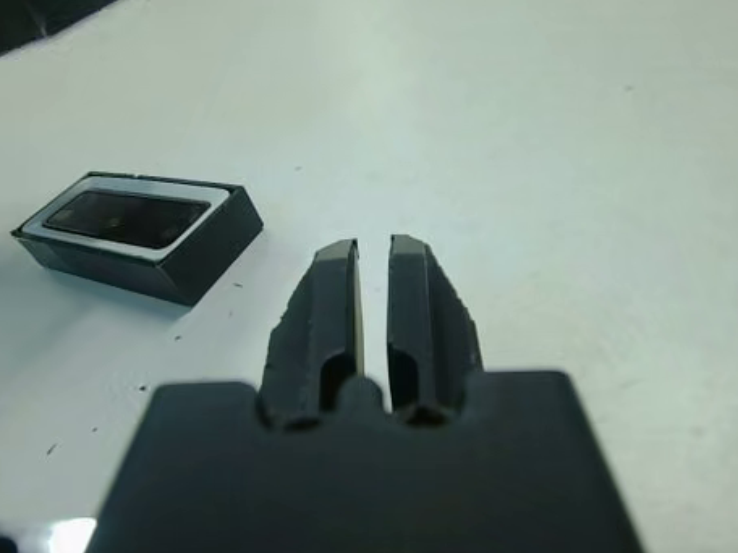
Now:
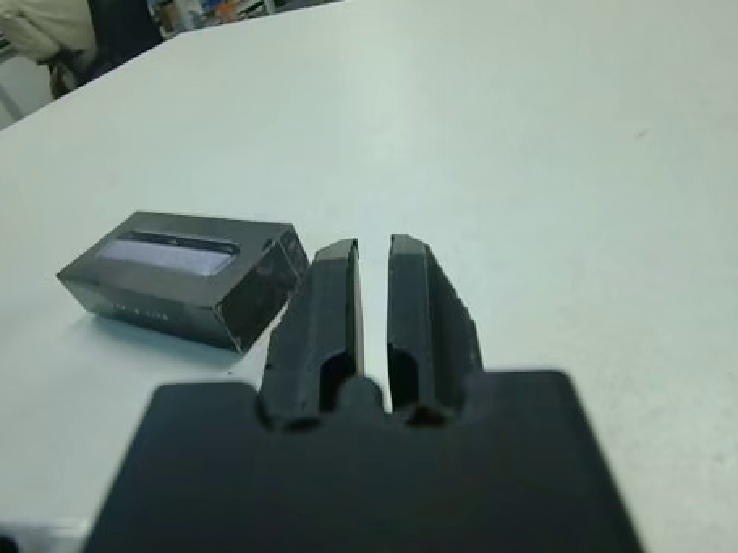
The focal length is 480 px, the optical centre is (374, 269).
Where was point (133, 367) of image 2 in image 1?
[82, 330]
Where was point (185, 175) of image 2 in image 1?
[149, 127]
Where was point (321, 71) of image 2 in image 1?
[299, 21]
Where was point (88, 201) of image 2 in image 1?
[45, 153]
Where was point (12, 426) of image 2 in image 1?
out of view
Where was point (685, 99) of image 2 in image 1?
[681, 56]
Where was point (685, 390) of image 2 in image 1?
[668, 361]
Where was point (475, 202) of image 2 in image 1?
[454, 160]
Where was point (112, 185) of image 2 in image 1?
[72, 136]
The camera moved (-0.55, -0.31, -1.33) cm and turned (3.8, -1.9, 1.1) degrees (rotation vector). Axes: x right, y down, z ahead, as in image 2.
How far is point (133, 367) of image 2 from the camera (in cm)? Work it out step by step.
Same point in image 1: (82, 330)
Lens distortion: small
With the camera's turn undone = (82, 330) rotated by (-3.8, 1.9, -1.1) degrees = (102, 367)
Parallax in x = 102 - 133 = -31 px
Pixels from centre = 102 - 374 = -272 px
Depth = (focal length · move right - pixels from centre · move ahead) / parallax = (480 · (-0.55) - (-272) · (-1.33)) / (-31) = (-264 - 361.76) / (-31) = -625.76 / (-31) = 20.2 cm
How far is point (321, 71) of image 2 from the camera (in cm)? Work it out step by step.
Same point in image 1: (299, 21)
Lens distortion: small
With the camera's turn undone = (299, 21) rotated by (-3.8, 1.9, -1.1) degrees = (313, 62)
Parallax in y = 62 - 71 = -9 px, too small to triangulate
Estimated depth ≈ 45.7 cm
